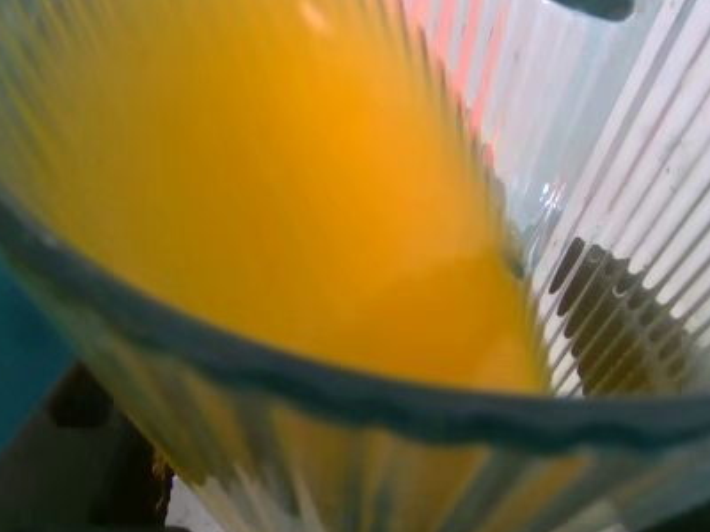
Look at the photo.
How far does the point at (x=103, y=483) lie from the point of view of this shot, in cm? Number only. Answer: 6.9
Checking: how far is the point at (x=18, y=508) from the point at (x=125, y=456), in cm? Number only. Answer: 1.3
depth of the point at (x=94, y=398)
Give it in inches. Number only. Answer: 3.2
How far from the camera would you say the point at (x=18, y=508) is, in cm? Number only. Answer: 6.4
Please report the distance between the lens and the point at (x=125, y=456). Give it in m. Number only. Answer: 0.074
